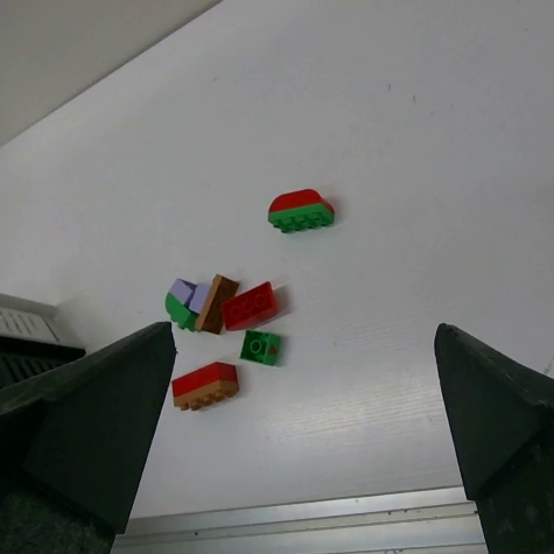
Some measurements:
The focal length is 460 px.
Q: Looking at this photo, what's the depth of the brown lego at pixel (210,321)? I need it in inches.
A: I'd estimate 20 in.
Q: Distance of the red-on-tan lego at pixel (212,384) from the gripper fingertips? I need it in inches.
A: The red-on-tan lego at pixel (212,384) is 14 in away.
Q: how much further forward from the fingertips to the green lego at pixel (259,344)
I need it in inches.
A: That'd be 7 in.
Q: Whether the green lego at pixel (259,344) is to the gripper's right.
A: no
